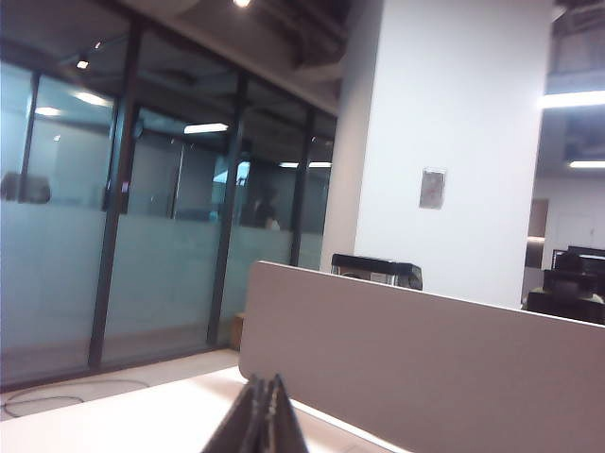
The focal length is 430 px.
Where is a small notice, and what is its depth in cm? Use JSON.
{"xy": [433, 189], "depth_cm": 243.3}
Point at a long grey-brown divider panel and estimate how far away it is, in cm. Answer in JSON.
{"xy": [424, 360], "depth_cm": 87.7}
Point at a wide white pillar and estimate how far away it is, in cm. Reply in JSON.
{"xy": [455, 122], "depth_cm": 246.5}
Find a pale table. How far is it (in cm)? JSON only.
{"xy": [122, 420], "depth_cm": 91.1}
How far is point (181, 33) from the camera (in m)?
3.38
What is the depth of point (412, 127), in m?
2.42
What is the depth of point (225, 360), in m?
3.46
